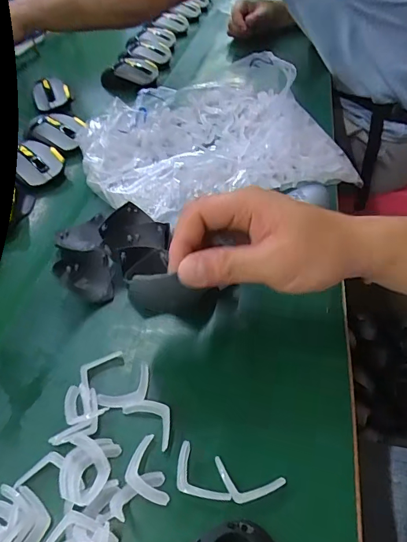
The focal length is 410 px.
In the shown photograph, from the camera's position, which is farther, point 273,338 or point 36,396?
point 273,338

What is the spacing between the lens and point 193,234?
0.919 feet

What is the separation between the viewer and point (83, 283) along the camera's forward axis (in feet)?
1.301

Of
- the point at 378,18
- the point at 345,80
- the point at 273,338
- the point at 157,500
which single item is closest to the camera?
the point at 157,500

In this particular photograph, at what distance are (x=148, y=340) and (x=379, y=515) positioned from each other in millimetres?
287

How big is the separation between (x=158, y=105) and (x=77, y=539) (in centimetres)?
54.2

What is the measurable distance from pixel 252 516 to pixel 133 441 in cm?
9.4

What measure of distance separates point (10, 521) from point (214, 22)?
110.2cm

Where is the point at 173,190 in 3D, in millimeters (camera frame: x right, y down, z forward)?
(-32, -86, 438)

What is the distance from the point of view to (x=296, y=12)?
2.392ft

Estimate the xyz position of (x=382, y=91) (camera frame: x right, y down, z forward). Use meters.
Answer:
(0.323, -0.324, 0.742)

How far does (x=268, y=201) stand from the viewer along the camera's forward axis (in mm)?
285

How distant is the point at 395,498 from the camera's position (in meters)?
0.372

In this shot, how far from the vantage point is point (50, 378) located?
0.330m

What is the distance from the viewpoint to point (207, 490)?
26.8cm

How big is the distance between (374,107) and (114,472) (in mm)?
754

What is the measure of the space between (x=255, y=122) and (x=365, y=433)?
54.1cm

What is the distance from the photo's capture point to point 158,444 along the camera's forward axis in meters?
0.292

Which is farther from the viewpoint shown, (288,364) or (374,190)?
(374,190)

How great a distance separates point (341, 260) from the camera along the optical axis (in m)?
0.292

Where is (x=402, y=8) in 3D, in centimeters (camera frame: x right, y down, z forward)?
(31.6, -41.8, 65.3)

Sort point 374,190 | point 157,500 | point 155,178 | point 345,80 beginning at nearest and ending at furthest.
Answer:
point 157,500, point 155,178, point 345,80, point 374,190

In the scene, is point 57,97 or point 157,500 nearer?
point 157,500
